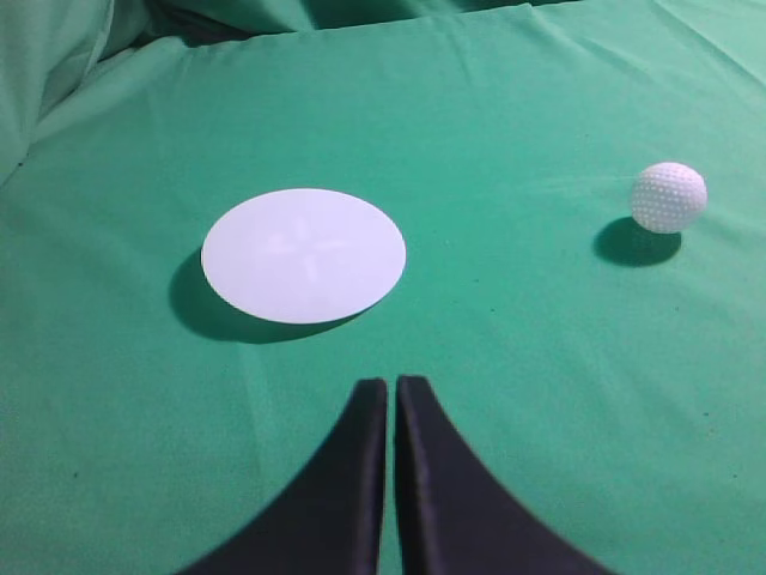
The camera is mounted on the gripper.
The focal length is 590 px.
Taking the flat white round plate seen at (303,255) as reference, does the ball seen at (667,195) lie to the right or left of it in the picture?
=> right
Does moving the gripper forward 20 inches result in the fingertips passing the ball seen at (667,195)?
=> Yes
